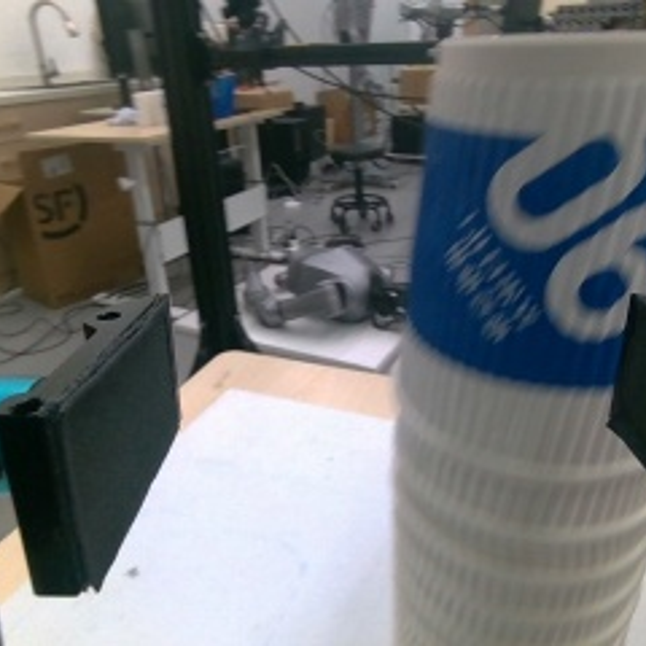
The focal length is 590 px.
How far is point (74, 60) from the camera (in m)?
3.298
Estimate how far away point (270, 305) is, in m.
2.249
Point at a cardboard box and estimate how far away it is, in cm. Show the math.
Location: (68, 222)
Edge pixels: (37, 150), (85, 296)
Apparent span = √((85 − 37)² + (296 − 150)²) = 154 px
Actual span ≈ 65.4 cm
Depth = focal length × actual span / apparent span = 590 × 65.4 / 154 = 250.6 cm
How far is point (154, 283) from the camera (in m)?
2.398
